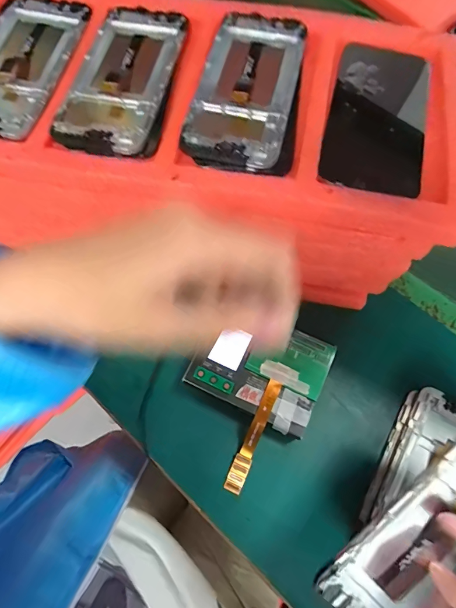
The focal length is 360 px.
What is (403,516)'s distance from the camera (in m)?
0.234

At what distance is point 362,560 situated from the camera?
0.234m

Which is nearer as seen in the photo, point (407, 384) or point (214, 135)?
point (214, 135)

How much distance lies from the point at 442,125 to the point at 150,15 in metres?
0.267

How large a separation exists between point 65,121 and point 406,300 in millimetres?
380

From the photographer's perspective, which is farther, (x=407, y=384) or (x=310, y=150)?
(x=407, y=384)

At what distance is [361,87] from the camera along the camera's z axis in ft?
0.962

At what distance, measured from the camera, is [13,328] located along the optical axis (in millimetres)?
163

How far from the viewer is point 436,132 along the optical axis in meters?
0.275

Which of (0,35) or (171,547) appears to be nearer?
(0,35)

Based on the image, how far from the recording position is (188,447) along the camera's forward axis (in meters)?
0.353

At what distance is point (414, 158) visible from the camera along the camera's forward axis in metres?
0.266

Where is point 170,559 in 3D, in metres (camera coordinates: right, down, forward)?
(-0.069, 0.306, 0.427)

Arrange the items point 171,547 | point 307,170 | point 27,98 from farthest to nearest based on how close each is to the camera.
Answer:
point 171,547 → point 27,98 → point 307,170

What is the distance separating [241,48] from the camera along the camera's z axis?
0.299m

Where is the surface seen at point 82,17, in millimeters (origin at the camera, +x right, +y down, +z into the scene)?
(-130, -257, 319)

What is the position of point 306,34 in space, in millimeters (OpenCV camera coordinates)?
(67, -230, 304)

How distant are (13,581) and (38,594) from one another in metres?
0.022

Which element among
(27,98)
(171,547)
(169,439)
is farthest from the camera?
(171,547)

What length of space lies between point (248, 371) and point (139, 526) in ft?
0.844

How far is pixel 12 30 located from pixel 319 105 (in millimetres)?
278

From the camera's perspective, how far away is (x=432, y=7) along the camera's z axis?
0.553 meters

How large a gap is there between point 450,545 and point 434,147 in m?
0.286
